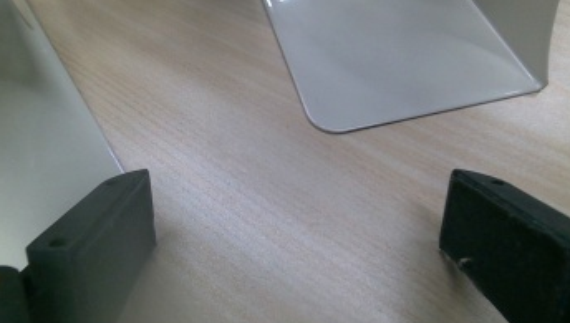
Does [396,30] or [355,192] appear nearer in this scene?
[355,192]

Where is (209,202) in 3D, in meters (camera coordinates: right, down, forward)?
(-0.023, 0.012, 0.106)

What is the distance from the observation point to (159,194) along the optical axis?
107 millimetres

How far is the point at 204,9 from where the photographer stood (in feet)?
0.487

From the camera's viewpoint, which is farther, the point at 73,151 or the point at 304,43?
the point at 304,43

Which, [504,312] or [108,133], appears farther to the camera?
[108,133]

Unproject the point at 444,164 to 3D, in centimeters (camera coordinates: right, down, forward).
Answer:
(5.0, 0.1, 11.6)

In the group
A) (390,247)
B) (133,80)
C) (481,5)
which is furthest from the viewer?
(481,5)

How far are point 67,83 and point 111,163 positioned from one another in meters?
0.041

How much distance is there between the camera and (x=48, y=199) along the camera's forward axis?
0.342 ft

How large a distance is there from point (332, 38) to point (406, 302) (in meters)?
0.098

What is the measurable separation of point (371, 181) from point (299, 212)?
25mm

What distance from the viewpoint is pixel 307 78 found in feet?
0.431

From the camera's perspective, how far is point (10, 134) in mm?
115

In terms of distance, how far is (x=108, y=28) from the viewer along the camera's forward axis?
14.1 cm

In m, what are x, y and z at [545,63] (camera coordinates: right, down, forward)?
(0.097, -0.036, 0.140)

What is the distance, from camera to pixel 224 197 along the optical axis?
107 millimetres

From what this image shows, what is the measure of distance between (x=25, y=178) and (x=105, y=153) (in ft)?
0.082

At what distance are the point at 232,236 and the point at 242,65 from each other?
6.5 cm

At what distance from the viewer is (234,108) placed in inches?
4.87

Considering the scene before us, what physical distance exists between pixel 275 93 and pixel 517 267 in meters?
0.086

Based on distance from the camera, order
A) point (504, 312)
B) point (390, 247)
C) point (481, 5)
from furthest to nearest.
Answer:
point (481, 5), point (390, 247), point (504, 312)

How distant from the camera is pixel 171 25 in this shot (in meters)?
0.143
